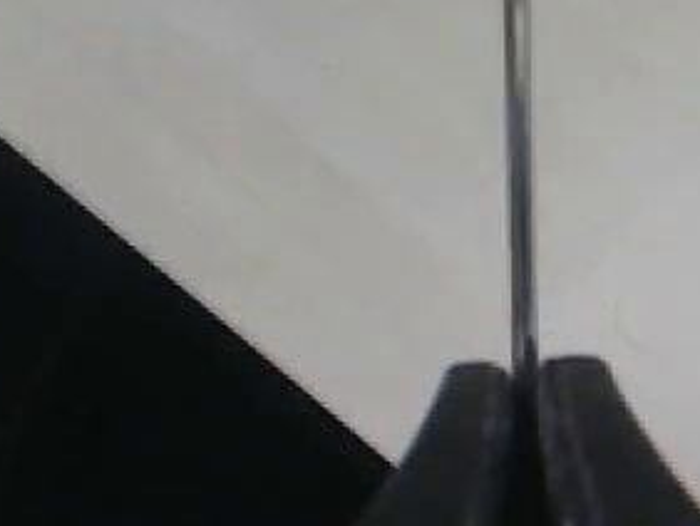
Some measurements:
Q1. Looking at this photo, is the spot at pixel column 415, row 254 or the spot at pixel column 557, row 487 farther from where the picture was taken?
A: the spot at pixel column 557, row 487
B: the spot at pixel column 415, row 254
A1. B: the spot at pixel column 415, row 254

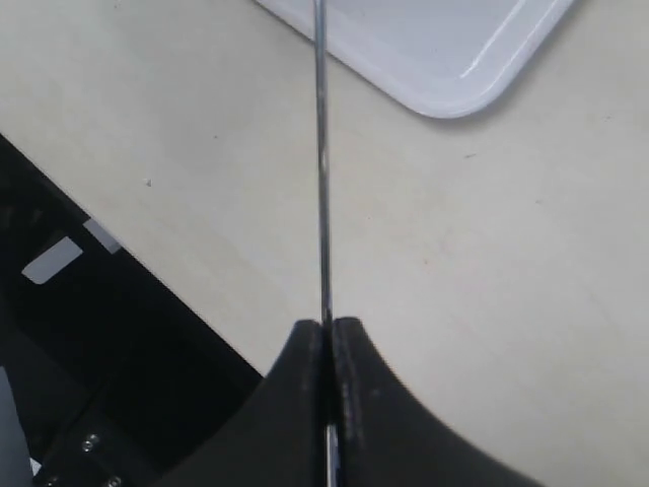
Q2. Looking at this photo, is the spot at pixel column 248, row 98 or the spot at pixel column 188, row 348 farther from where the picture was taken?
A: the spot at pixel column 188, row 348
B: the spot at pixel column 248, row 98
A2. A: the spot at pixel column 188, row 348

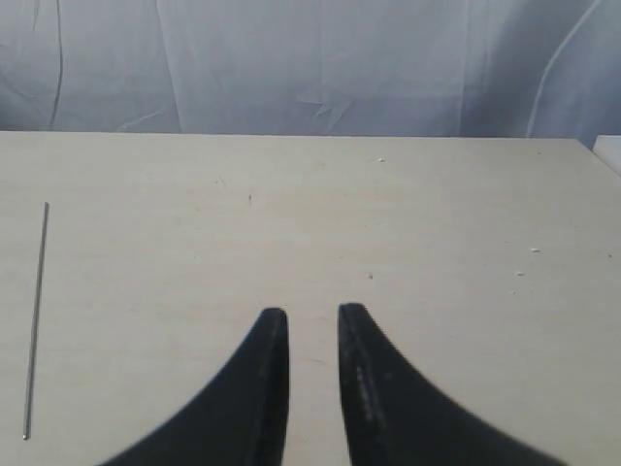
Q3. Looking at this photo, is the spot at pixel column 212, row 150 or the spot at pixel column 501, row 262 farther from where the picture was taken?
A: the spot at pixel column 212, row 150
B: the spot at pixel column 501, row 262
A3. A: the spot at pixel column 212, row 150

